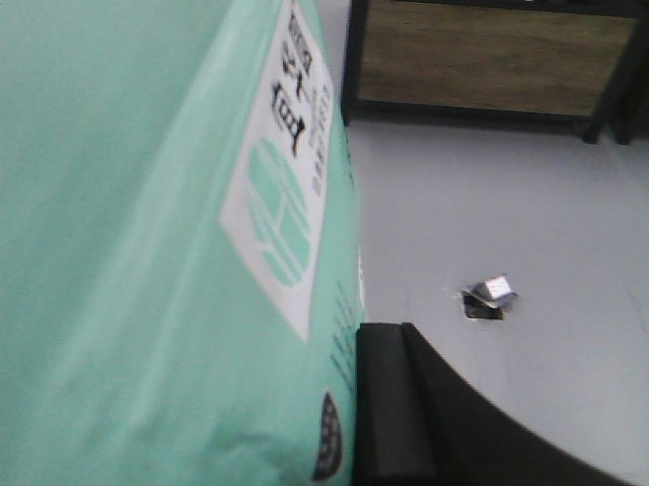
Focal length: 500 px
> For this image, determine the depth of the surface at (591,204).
approximately 5.7 feet
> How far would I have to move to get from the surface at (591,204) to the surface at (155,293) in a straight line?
approximately 6.3 feet
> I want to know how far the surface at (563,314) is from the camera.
approximately 4.5 feet
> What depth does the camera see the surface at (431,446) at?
approximately 0.3 feet
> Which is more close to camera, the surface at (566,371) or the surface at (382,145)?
the surface at (566,371)
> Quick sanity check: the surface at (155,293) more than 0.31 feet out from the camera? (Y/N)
N
